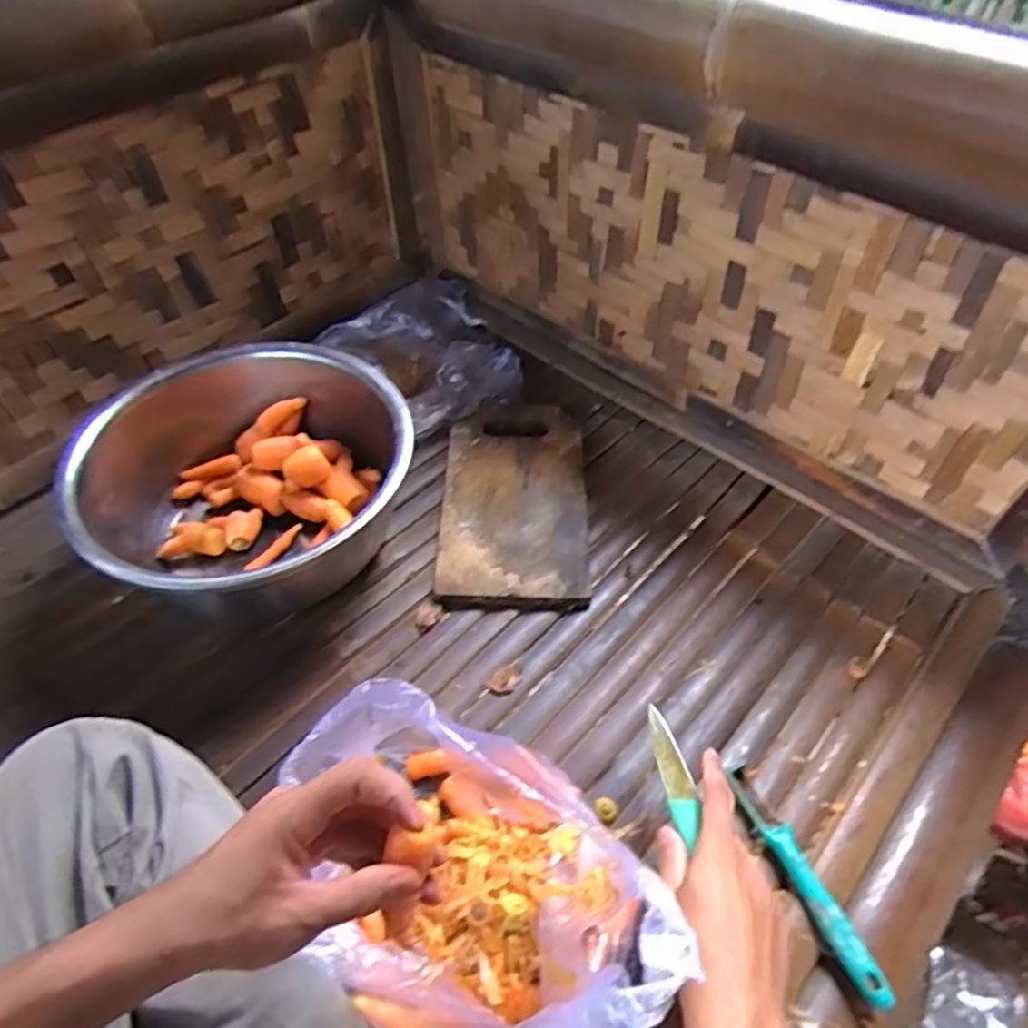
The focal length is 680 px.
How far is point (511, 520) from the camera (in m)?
0.732
